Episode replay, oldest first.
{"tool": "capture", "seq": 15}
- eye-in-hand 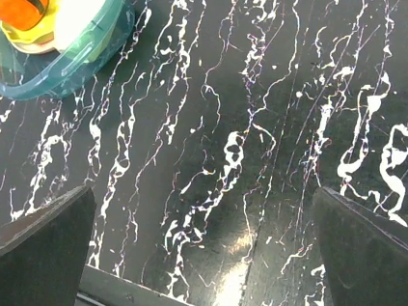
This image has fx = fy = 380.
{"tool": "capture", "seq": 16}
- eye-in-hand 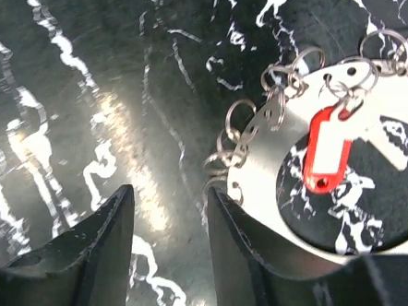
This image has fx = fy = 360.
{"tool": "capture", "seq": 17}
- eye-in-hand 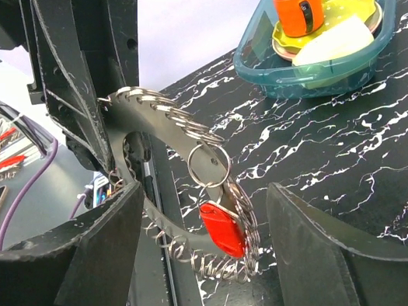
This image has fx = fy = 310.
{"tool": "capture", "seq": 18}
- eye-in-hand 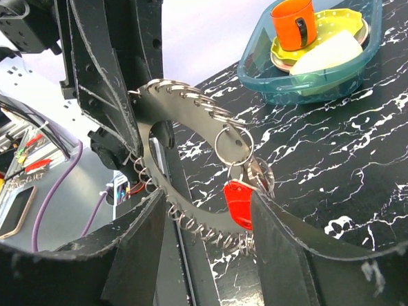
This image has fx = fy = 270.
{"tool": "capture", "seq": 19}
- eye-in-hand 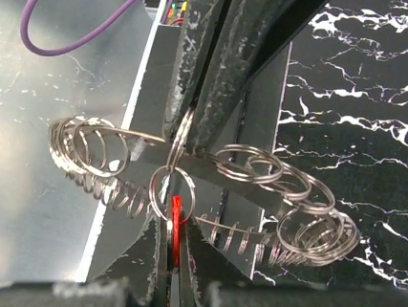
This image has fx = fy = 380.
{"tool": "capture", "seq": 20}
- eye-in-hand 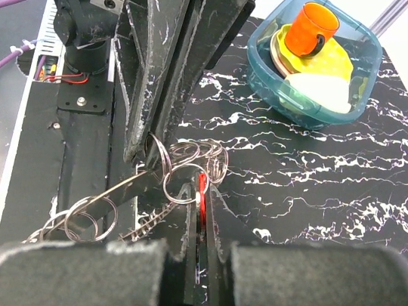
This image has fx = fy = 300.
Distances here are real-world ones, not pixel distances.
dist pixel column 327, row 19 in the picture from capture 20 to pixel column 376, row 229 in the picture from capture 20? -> 430 mm
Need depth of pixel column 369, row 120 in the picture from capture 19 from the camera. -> 417 mm
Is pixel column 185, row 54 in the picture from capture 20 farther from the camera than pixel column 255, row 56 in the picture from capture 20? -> no
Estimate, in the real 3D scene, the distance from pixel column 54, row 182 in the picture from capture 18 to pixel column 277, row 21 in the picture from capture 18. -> 699 mm
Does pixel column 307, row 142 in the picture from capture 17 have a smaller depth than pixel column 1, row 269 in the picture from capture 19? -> no
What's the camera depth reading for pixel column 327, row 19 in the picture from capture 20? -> 615 mm
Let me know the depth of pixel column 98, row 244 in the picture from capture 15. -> 486 mm
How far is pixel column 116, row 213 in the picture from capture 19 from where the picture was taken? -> 387 mm
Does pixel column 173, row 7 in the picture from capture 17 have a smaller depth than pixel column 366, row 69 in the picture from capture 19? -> no
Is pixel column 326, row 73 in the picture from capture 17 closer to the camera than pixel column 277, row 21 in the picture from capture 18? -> yes
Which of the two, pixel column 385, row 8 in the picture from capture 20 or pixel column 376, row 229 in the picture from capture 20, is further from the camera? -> pixel column 385, row 8 in the picture from capture 20
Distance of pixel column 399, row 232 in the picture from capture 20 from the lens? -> 534 mm
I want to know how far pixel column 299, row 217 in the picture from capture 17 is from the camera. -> 96 mm
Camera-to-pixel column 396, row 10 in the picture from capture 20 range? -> 792 mm
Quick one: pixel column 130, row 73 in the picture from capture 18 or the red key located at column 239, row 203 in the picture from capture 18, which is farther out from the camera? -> pixel column 130, row 73 in the picture from capture 18
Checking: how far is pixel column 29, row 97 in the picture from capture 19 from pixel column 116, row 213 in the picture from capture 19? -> 187 mm
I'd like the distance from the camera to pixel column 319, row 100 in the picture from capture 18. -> 502 mm
